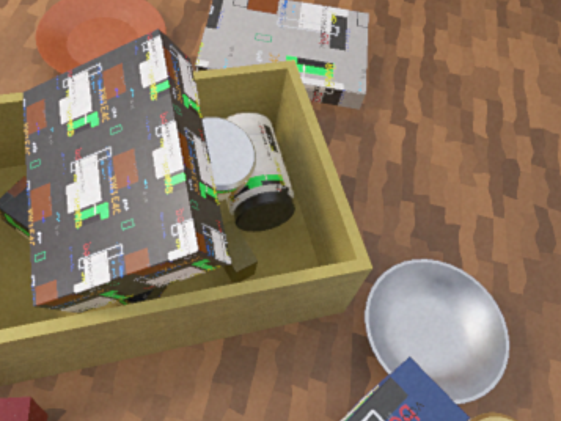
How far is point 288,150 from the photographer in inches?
28.30

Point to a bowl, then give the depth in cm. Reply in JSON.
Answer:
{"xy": [439, 327], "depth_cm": 66.4}

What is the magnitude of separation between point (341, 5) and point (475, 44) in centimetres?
21.0

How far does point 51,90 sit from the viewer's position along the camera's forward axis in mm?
539

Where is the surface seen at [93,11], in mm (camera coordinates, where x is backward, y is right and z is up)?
(-814, -267, 284)

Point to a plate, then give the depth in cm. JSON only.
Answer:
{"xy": [93, 25], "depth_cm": 80.7}

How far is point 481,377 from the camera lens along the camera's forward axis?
2.045 feet

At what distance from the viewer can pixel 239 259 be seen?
0.629 m

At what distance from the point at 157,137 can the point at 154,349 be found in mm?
232

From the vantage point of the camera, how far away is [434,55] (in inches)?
34.29

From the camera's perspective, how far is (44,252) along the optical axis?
49.3cm

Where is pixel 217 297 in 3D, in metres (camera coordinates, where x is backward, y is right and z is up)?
(-0.523, -0.055, -0.075)

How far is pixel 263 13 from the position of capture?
0.823 metres

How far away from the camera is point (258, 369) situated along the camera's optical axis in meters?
0.619
